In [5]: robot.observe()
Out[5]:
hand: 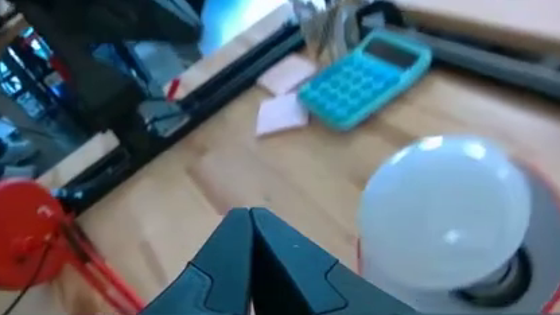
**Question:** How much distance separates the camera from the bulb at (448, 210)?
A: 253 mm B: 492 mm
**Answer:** A

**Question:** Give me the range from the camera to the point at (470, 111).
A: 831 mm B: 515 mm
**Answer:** B

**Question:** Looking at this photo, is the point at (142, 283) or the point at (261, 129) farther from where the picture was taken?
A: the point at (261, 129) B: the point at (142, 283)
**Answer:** A

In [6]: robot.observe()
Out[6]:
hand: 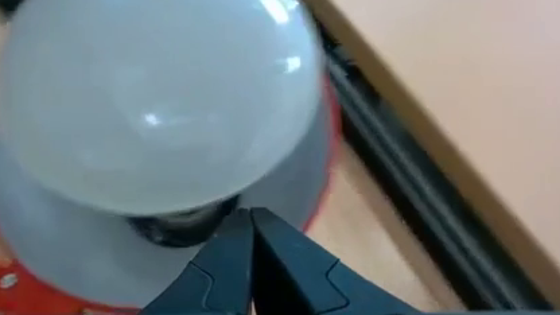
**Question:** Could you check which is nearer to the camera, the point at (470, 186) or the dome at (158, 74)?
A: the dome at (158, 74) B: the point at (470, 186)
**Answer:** A

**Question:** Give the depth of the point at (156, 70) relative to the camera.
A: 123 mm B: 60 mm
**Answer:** A

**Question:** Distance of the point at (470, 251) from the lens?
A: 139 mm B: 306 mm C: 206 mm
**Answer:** B

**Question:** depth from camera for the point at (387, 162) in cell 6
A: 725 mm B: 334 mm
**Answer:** B

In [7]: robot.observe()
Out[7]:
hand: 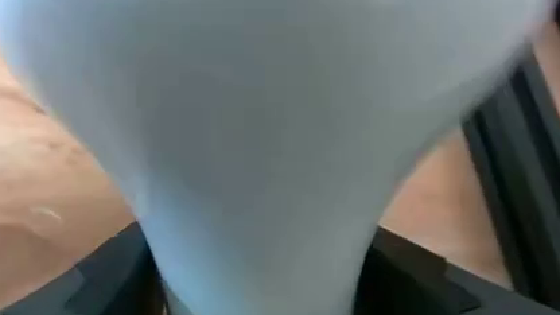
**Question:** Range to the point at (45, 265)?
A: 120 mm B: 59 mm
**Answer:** A

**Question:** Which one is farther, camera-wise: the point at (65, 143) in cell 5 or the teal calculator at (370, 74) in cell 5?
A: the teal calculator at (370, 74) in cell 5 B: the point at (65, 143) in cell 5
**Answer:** B

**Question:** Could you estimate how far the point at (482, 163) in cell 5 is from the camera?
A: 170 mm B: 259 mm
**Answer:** B

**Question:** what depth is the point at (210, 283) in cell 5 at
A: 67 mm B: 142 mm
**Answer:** A

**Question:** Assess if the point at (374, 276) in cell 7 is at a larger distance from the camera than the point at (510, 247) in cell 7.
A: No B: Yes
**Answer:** A

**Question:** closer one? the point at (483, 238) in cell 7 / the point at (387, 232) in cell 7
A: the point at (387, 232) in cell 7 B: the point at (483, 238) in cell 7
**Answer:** A

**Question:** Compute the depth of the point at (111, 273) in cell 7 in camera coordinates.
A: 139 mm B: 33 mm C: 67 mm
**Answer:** C

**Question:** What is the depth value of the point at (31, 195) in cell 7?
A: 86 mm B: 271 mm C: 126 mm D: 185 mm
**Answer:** C

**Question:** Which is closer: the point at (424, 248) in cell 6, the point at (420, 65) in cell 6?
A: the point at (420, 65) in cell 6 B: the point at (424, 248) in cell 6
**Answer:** B

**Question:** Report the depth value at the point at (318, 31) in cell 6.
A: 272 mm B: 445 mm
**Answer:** B

